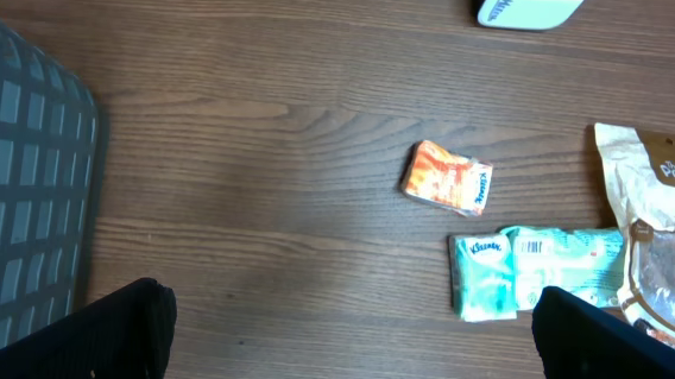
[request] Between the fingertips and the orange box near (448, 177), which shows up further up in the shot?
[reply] the orange box near (448, 177)
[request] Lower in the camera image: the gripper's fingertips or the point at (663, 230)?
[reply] the gripper's fingertips
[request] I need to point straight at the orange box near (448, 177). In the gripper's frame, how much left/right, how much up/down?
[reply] right: 0.088 m and down: 0.091 m
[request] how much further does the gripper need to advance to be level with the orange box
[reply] 0.239 m
